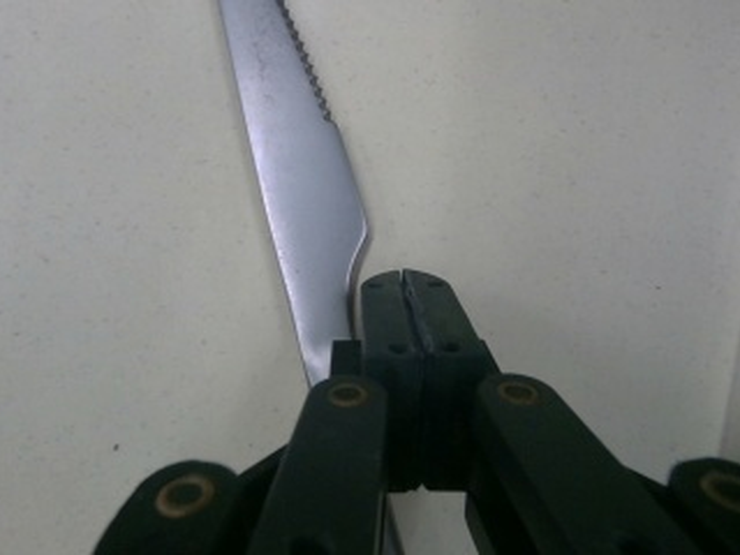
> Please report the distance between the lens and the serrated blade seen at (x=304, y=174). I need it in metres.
0.118m
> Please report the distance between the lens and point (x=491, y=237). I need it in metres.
0.120m
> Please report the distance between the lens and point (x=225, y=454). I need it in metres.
0.110m
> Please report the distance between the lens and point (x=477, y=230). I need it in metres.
0.120m
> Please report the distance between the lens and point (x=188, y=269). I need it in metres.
0.115m
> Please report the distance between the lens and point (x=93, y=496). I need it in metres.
0.108m
